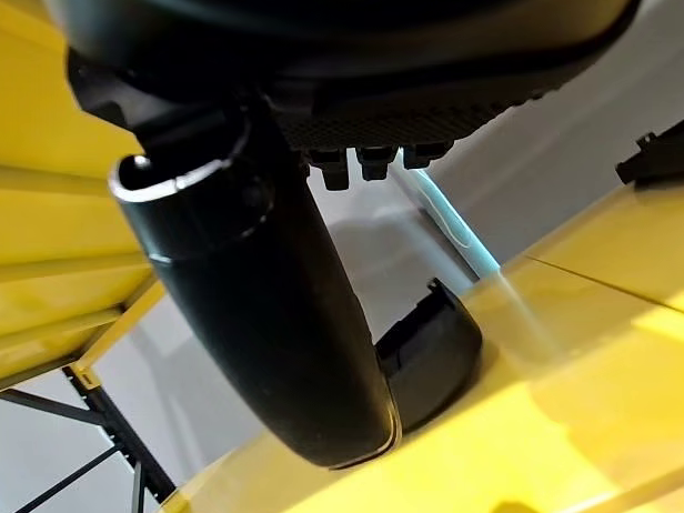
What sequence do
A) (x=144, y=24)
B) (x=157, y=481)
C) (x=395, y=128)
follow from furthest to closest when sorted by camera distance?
(x=157, y=481) → (x=395, y=128) → (x=144, y=24)

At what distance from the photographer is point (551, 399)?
0.206m

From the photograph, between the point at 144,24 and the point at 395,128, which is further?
the point at 395,128

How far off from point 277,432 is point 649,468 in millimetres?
165

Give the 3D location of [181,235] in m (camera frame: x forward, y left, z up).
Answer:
(0.063, 0.030, 0.004)

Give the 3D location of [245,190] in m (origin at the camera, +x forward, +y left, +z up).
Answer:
(0.063, 0.018, 0.012)

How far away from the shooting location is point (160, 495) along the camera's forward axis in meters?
0.773

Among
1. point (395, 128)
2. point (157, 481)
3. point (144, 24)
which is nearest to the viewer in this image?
point (144, 24)

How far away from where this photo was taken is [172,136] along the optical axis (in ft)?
0.206

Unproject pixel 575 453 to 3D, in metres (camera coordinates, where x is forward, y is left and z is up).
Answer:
(0.166, -0.121, -0.102)

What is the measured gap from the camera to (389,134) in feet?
0.241

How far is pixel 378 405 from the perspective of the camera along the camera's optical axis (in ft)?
0.294

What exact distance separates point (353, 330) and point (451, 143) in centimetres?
6.5

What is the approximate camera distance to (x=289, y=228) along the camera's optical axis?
0.224 feet

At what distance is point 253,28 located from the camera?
0.051m

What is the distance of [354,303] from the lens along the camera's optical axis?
0.279 ft

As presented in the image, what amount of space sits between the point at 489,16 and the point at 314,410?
85mm

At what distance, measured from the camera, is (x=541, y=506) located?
0.154 metres

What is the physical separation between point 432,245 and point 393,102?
2.579 ft

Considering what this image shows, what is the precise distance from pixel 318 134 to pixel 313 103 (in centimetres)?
1.0

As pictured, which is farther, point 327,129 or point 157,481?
point 157,481

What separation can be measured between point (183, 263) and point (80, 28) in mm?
39
